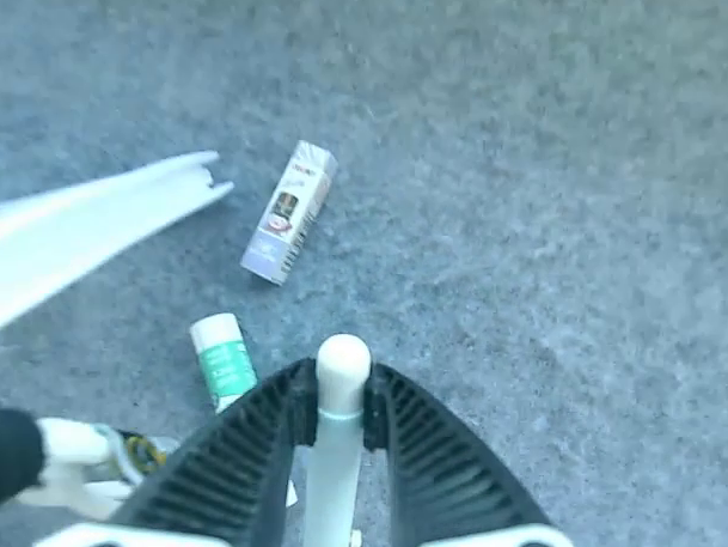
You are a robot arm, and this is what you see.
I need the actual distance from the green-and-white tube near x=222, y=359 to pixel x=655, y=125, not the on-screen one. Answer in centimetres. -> Straight line: 20.5 cm.
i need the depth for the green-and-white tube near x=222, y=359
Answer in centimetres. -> 22.3 cm or so.
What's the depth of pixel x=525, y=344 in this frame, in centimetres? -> Roughly 21.7 cm.
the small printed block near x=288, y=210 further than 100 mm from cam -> Yes
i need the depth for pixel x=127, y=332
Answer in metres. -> 0.253 m or so.
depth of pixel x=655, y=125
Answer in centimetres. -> Roughly 22.6 cm from the viewpoint.
